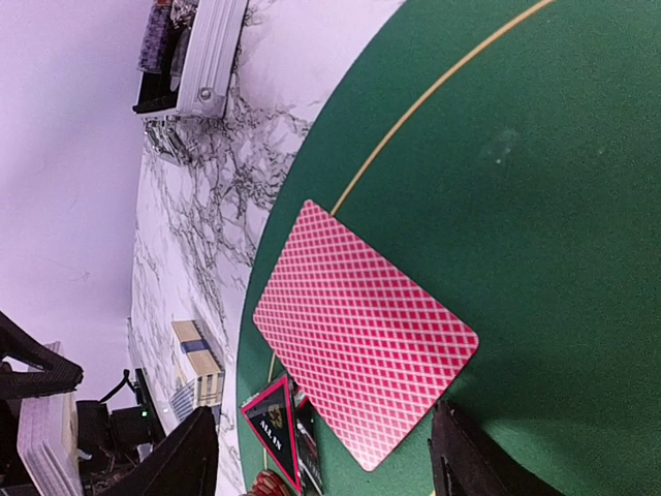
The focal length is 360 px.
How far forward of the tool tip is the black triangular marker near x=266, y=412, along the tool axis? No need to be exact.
Around 0.04 metres forward.
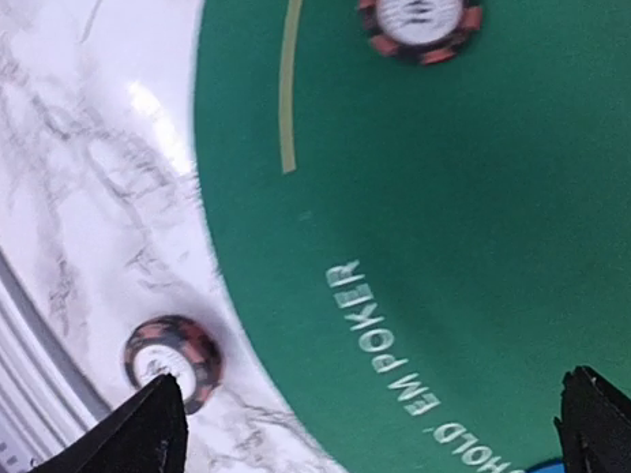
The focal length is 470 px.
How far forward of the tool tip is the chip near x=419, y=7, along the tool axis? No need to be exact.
Around 0.10 metres forward.
